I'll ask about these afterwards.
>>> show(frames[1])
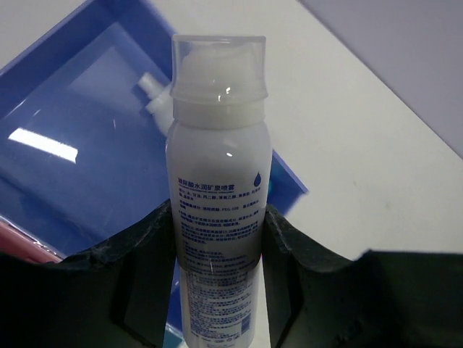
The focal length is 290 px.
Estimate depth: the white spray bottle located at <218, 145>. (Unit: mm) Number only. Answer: 98
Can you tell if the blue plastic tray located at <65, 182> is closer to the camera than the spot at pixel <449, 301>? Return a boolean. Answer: False
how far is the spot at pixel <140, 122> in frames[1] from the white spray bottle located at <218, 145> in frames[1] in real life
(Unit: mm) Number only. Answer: 194
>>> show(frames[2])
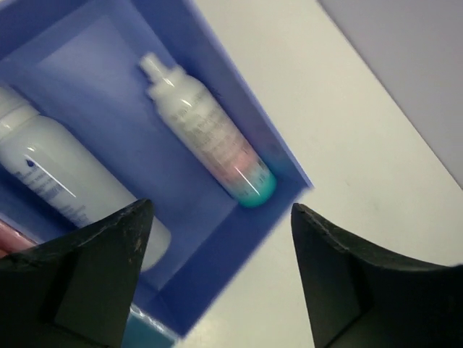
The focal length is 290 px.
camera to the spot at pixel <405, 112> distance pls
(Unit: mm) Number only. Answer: 443
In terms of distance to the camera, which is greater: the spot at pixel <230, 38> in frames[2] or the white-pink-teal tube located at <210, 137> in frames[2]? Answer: spot at pixel <230, 38> in frames[2]
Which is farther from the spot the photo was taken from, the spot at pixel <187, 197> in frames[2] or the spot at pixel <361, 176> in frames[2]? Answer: spot at pixel <361, 176> in frames[2]
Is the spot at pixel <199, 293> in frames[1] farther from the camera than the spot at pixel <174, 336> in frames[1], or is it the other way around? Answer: spot at pixel <174, 336> in frames[1]
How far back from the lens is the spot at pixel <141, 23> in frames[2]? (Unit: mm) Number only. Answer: 235
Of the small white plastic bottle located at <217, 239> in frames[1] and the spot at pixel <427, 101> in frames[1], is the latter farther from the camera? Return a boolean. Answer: True
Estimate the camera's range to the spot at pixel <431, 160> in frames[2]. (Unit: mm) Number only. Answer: 517
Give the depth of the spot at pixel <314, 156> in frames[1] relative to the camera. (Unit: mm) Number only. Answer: 363
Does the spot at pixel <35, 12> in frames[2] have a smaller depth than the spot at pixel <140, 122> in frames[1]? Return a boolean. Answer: True
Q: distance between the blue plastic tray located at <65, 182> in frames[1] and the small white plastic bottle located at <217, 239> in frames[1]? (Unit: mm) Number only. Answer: 194
